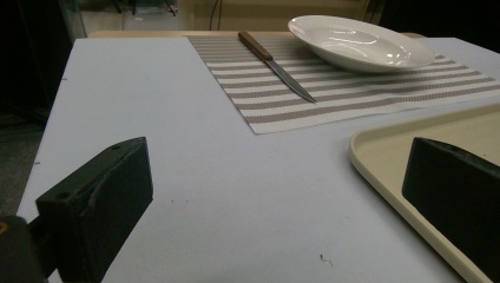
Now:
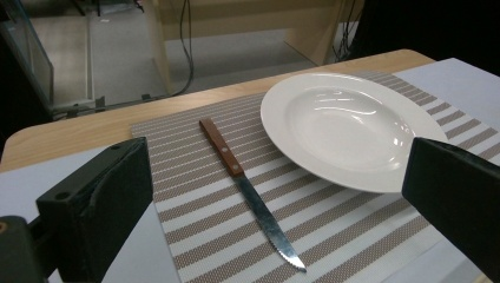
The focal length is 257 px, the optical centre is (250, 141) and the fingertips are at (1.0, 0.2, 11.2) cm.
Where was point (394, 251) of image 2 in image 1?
[383, 106]
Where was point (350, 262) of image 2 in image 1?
[348, 105]
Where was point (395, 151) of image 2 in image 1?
[392, 59]
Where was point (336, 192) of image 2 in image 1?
[342, 78]
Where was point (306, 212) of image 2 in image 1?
[318, 83]
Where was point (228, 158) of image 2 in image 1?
[261, 49]
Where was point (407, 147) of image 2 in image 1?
[401, 58]
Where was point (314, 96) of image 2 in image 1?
[329, 29]
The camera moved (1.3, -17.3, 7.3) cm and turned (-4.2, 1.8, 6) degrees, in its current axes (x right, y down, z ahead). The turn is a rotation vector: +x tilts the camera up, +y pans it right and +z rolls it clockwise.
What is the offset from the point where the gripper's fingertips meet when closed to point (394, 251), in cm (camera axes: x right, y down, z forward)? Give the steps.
Match in image 1: (383, 106)
Lens distortion: small
Without the rotation = (383, 106) rotated by (4.2, -1.8, -6) degrees = (369, 74)
Shift in y = 74 - 251 = -177 px
Pixels from centre = 74 - 141 = -67 px
Depth = (focal length * move down - pixels from centre * move ahead) / shift = (257 * (-17.3) - (-67) * 7.3) / (-177) = (-4446.1 - (-489.1)) / (-177) = -3957 / (-177) = 22.4 cm
Right of the camera: about 12.7 cm
Down from the camera: about 9.7 cm
Offset = (right, down, depth) - fingertips = (12.7, 9.7, 22.4) - (1.0, 0.2, 11.2) = (11.7, 9.5, 11.2) cm
Between the fingers? no
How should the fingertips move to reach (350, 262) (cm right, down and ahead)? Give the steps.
Match in image 1: (348, 105)
Lens distortion: small
Without the rotation = (348, 105) rotated by (4.2, -1.8, -6) degrees = (335, 76)
Shift in y = 76 - 262 = -186 px
Pixels from centre = 76 - 141 = -65 px
Depth = (focal length * move down - pixels from centre * move ahead) / shift = (257 * (-17.3) - (-65) * 7.3) / (-186) = (-4446.1 - (-474.5)) / (-186) = -3971.6 / (-186) = 21.4 cm
Right of the camera: about 8.5 cm
Down from the camera: about 10.2 cm
Offset = (right, down, depth) - fingertips = (8.5, 10.2, 21.4) - (1.0, 0.2, 11.2) = (7.5, 10.0, 10.2) cm
Between the fingers? no
